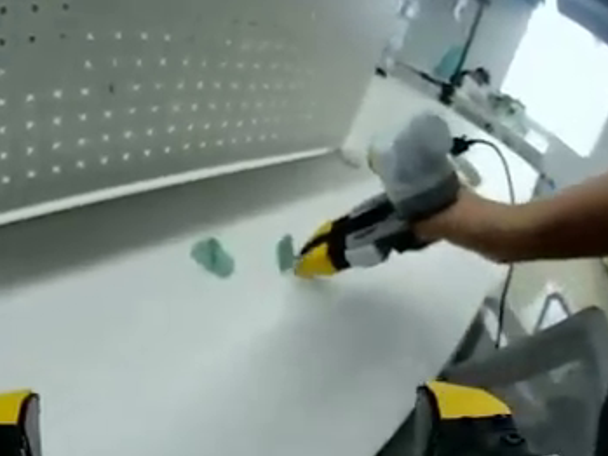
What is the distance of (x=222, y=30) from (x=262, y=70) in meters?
0.089

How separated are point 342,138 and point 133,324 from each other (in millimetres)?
530

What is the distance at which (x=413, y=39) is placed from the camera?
178.27 inches

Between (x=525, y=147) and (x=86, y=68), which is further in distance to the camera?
(x=525, y=147)

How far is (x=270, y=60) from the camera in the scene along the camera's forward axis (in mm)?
416

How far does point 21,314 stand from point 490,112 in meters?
3.981

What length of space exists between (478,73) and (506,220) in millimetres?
4632

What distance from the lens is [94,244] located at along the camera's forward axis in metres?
0.305

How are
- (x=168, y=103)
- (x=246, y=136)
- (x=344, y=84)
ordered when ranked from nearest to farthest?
1. (x=168, y=103)
2. (x=246, y=136)
3. (x=344, y=84)

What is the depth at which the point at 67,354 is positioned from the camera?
8.51 inches

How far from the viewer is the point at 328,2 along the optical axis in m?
0.422

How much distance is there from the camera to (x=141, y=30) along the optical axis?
27.0 centimetres

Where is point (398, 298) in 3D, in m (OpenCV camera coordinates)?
(0.112, 0.081, 0.418)

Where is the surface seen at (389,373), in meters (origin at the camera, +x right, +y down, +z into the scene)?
(0.086, 0.135, 0.327)

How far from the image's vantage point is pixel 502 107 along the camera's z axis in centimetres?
350.8

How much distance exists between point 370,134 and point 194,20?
0.613m

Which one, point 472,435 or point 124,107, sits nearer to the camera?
point 472,435

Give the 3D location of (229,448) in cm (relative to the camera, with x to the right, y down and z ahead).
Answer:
(-4.4, 15.2, 21.8)

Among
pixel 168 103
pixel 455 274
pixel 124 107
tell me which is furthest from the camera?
pixel 455 274

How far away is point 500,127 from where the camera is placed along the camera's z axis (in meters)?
3.054

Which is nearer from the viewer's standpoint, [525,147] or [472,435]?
[472,435]

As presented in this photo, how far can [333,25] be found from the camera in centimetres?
45.8

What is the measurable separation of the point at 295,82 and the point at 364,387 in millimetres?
384
